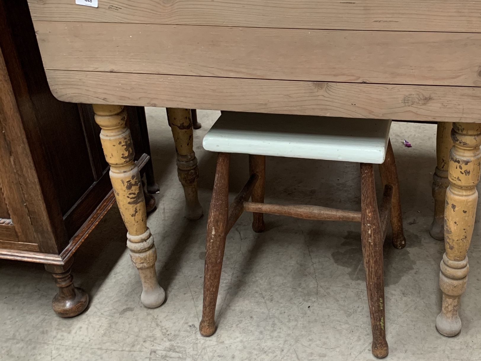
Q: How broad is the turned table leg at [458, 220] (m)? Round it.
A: roughly 0.06 metres
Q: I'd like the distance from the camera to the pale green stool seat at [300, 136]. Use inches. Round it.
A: roughly 65 inches
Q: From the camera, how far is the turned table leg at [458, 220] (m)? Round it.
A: roughly 1.63 metres
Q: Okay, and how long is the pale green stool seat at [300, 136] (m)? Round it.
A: roughly 0.35 metres
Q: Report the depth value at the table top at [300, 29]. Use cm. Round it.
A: roughly 148 centimetres
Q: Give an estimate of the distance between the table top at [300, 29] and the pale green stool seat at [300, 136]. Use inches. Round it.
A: roughly 10 inches
